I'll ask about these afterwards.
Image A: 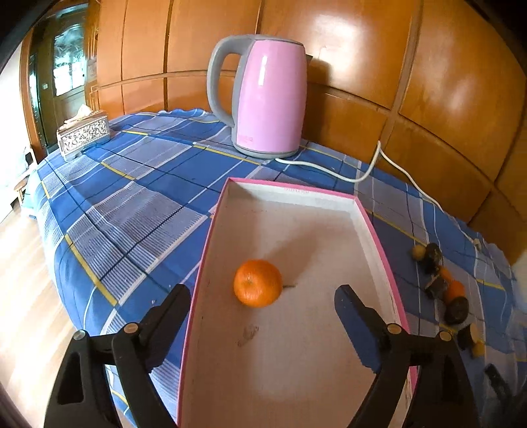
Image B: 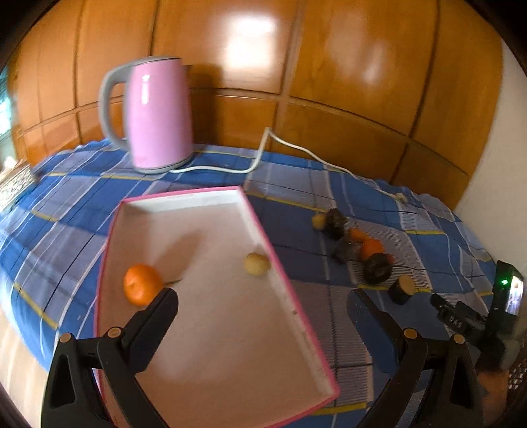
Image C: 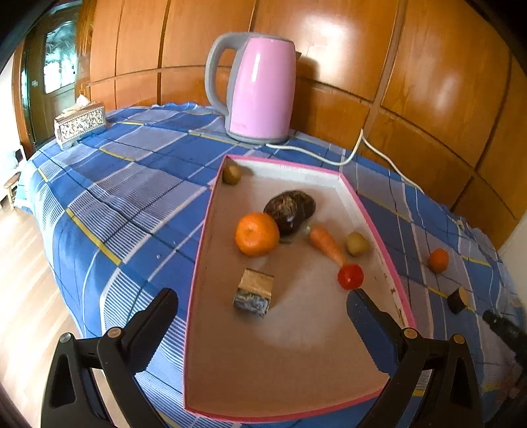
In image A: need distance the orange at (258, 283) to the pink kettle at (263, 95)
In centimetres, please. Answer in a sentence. Taking depth into account, the orange at (258, 283) and the pink kettle at (263, 95) are 30.8cm apart.
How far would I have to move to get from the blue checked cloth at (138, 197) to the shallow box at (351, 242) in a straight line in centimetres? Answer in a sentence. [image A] The blue checked cloth at (138, 197) and the shallow box at (351, 242) sit about 31.0cm from each other.
